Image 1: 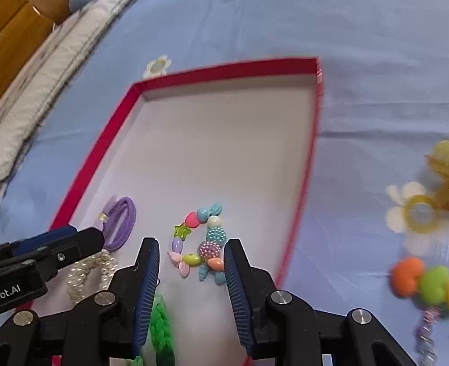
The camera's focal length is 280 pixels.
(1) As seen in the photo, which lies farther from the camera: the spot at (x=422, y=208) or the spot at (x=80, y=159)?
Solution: the spot at (x=80, y=159)
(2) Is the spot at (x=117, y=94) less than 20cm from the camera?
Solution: no
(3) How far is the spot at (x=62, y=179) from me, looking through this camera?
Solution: around 31cm
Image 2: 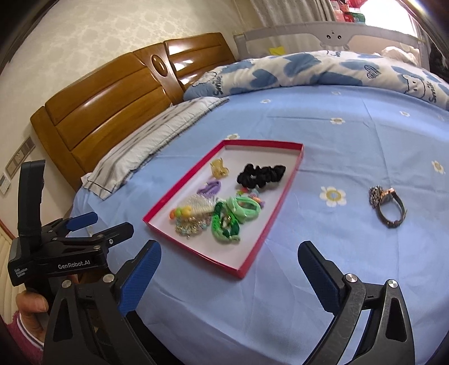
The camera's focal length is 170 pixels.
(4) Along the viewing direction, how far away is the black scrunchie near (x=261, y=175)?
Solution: around 29cm
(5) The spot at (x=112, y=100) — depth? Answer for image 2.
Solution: around 72cm
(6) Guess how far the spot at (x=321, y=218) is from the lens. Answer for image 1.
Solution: around 16cm
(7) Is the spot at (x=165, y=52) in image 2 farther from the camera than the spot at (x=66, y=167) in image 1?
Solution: yes
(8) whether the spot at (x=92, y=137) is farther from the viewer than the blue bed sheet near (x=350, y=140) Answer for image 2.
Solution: yes
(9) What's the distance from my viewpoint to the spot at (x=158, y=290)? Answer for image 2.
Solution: around 21cm
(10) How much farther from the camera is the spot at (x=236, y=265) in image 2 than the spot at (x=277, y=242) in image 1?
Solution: 5cm
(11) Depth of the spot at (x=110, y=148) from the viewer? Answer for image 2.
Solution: around 78cm
